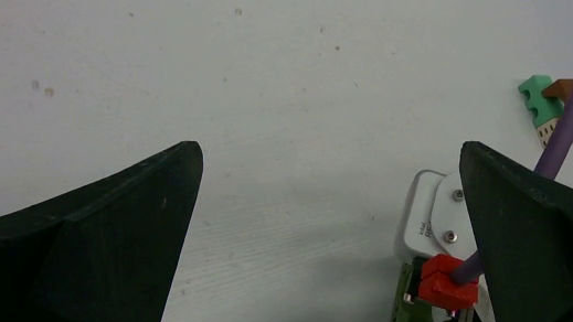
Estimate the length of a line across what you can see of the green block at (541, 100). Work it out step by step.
Real size ≈ 5.9 cm
Edges: (531, 77), (550, 119)
Apparent size = √((550 − 531)² + (119 − 77)²) = 46 px
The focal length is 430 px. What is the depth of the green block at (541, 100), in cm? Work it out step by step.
Depth = focal length × real size / apparent size = 430 × 5.9 / 46 = 55.2 cm
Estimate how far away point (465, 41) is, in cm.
56.5
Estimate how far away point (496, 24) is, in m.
0.615
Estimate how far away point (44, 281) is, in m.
0.073
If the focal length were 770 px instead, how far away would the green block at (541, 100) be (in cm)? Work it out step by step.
Depth = focal length × real size / apparent size = 770 × 5.9 / 46 = 98.8 cm
